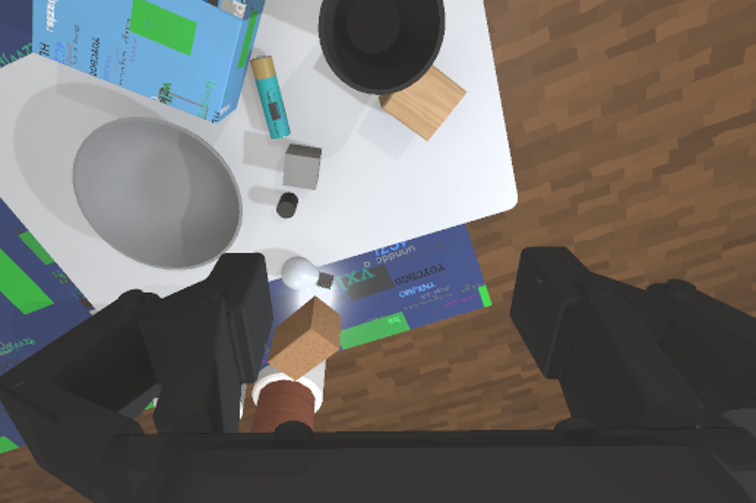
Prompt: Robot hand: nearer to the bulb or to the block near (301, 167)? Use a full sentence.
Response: Of the two candidates, the bulb and the block near (301, 167), the one nearest the TCP is the block.

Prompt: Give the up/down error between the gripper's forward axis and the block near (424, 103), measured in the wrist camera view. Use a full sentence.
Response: In the end effector's frame, the block near (424, 103)'s up/down displacement from the approach line is 0.011 meters up.

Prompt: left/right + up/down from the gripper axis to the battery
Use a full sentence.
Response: The horizontal and vertical correction to target the battery is 0.076 meters to the left and 0.012 meters up.

